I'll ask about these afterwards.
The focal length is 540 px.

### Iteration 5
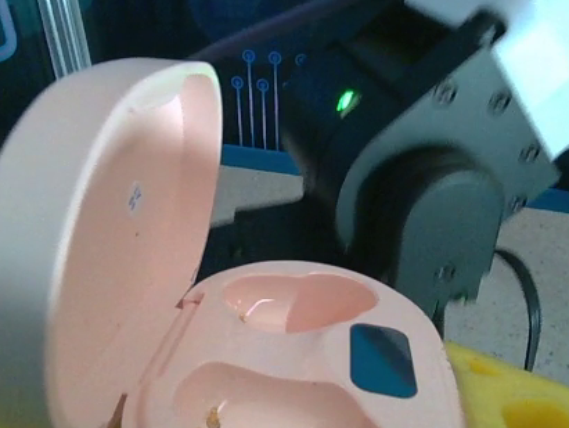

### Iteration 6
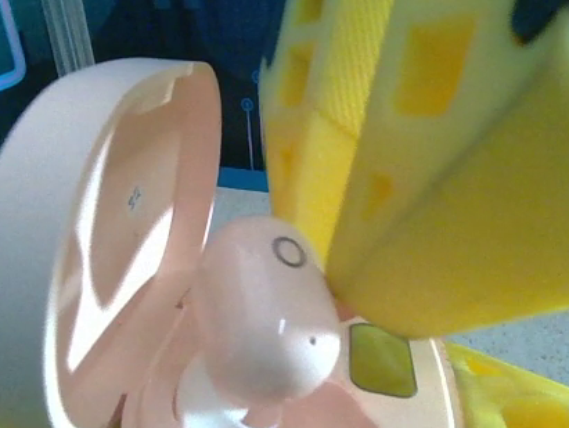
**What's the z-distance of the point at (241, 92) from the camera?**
Roughly 28 inches from the viewpoint.

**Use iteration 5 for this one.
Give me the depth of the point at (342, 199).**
Somewhere near 6 inches.

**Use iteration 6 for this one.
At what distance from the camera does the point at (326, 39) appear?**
The camera is 3 inches from the point at (326, 39).

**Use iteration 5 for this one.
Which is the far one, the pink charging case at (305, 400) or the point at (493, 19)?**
The point at (493, 19) sits farther back.

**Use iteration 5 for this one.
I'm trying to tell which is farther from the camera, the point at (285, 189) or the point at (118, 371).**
The point at (285, 189).

